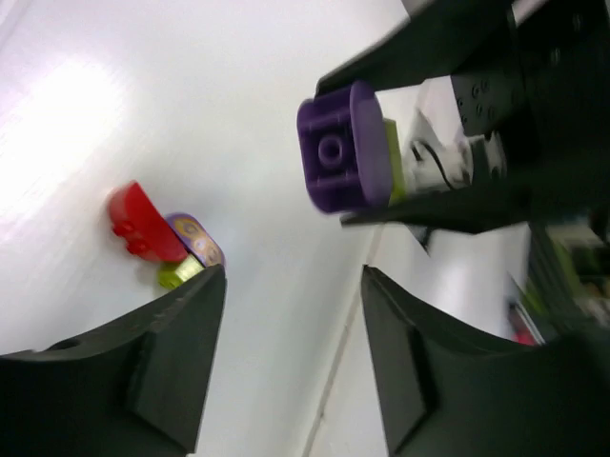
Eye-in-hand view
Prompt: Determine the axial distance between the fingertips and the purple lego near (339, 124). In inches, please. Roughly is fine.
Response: 3 inches or so.

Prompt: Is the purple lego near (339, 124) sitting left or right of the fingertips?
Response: Right, as far as I can tell.

